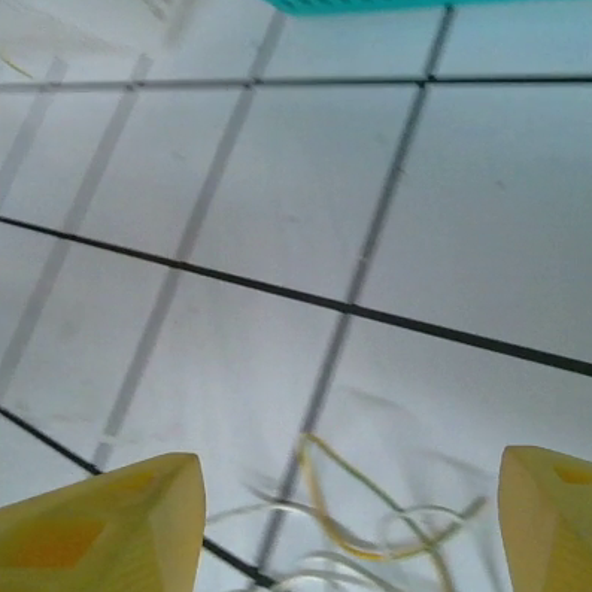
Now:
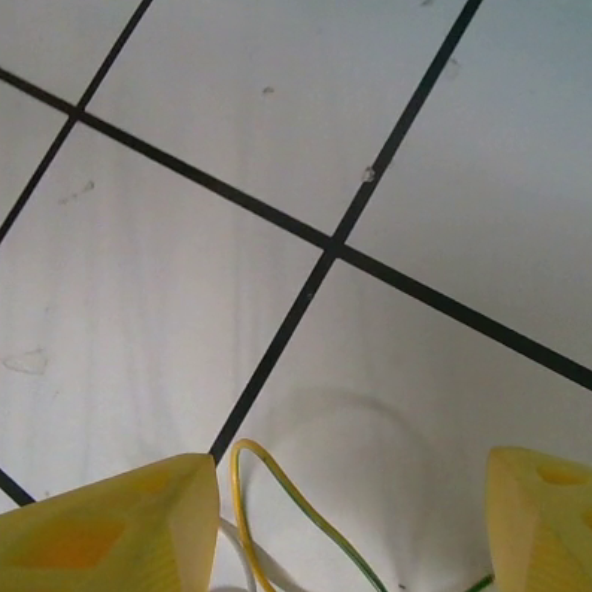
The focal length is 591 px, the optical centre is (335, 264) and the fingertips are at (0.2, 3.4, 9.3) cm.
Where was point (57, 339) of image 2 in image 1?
[186, 414]
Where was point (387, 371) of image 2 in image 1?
[397, 380]
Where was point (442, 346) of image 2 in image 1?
[430, 356]
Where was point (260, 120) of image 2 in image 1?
[289, 241]
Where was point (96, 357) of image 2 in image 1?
[212, 421]
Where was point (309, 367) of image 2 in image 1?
[346, 389]
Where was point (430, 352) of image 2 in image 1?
[422, 361]
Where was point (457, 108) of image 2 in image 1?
[410, 201]
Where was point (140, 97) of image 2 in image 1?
[215, 246]
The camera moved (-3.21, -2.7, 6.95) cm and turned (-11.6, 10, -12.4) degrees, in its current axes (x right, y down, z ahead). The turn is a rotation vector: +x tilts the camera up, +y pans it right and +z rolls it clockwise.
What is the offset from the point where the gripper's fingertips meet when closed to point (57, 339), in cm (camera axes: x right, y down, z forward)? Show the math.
Same point in image 1: (186, 414)
Lens distortion: small
Corrected for the turn = (186, 414) rotated by (11.6, -10, 12.4) degrees = (58, 250)
Shift in y = 250 − 339 = -89 px
Pixels from centre = 250 − 264 = -14 px
Depth = (focal length × move down − pixels from centre × move ahead) ÷ shift = (591 × (-2.7) − (-14) × 6.95) ÷ (-89) = (-1595.7 − (-97.3)) ÷ (-89) = -1498.4 ÷ (-89) = 16.8 cm
Right of the camera = (x − centre x) × depth ÷ focal length = (57 − 335) × 16.8 ÷ 591 = -7.9 cm
Down from the camera = (y − centre y) × depth ÷ focal length = (339 − 264) × 16.8 ÷ 591 = 2.1 cm
Offset = (right, down, depth) − fingertips = (-7.9, 2.1, 16.8) − (0.2, 3.4, 9.3) = (-8.1, -1.3, 7.5) cm
Is that point where the fingertips would close? no
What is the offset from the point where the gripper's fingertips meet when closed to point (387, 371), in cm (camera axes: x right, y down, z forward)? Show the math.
Same point in image 1: (397, 380)
Lens distortion: small
Corrected for the turn = (397, 380) rotated by (11.6, -10, 12.4) degrees = (281, 259)
Shift in y = 259 − 371 = -112 px
Pixels from centre = 259 − 264 = -5 px
Depth = (focal length × move down − pixels from centre × move ahead) ÷ shift = (591 × (-2.7) − (-5) × 6.95) ÷ (-112) = (-1595.7 − (-34.75)) ÷ (-112) = -1560.95 ÷ (-112) = 13.9 cm
Right of the camera = (x − centre x) × depth ÷ focal length = (387 − 335) × 13.9 ÷ 591 = 1.2 cm
Down from the camera = (y − centre y) × depth ÷ focal length = (371 − 264) × 13.9 ÷ 591 = 2.5 cm
Offset = (right, down, depth) − fingertips = (1.2, 2.5, 13.9) − (0.2, 3.4, 9.3) = (1.0, -0.9, 4.6) cm
Is that point where the fingertips would close? no
